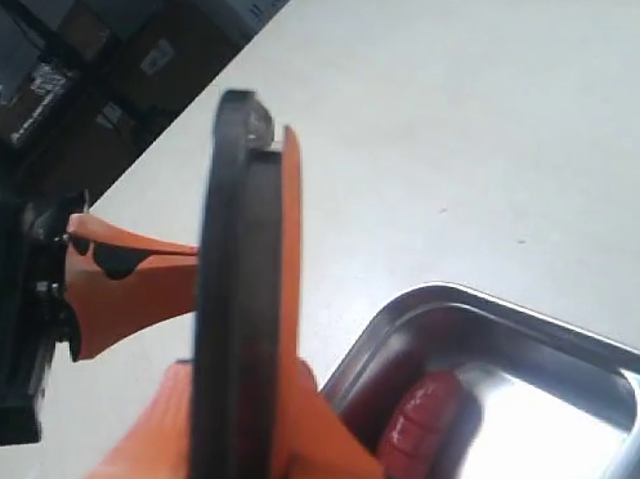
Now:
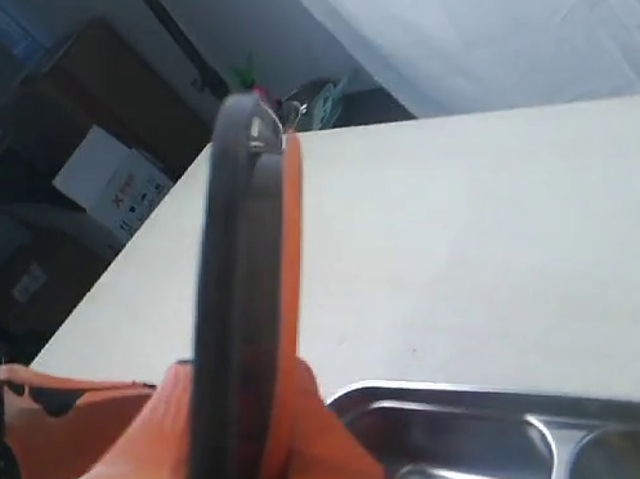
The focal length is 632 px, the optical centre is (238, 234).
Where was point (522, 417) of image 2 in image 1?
[615, 368]
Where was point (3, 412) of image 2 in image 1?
[64, 271]
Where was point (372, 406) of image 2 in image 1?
[449, 304]
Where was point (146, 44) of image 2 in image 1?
out of view
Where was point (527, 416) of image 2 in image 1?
[621, 369]
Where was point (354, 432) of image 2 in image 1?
[427, 324]
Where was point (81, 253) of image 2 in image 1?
[210, 32]
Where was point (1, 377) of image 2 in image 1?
[69, 230]
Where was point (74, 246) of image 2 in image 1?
[203, 24]
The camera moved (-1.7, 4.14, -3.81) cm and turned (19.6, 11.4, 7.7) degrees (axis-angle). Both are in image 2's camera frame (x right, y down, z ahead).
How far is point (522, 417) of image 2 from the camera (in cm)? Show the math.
In image 1: (615, 368)
Lens distortion: small
With the camera's turn undone = (615, 368) rotated by (-19.6, -11.4, -7.7) degrees = (523, 546)
Shift in y = 546 - 417 = 129 px
Pixels from centre = 546 - 234 = 312 px
Depth = (focal length · move down - pixels from centre · move ahead) / shift = (632 · 4.14 - 312 · (-3.81)) / 129 = (2616.48 - (-1188.72)) / 129 = 3805.2 / 129 = 29.5 cm
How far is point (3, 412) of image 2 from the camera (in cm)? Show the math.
In image 1: (64, 271)
Lens distortion: small
With the camera's turn undone = (64, 271) rotated by (-19.6, -11.4, -7.7) degrees = (-83, 553)
Shift in y = 553 - 412 = 141 px
Pixels from centre = 553 - 234 = 319 px
Depth = (focal length · move down - pixels from centre · move ahead) / shift = (632 · 4.14 - 319 · (-3.81)) / 141 = (2616.48 - (-1215.39)) / 141 = 3831.87 / 141 = 27.2 cm
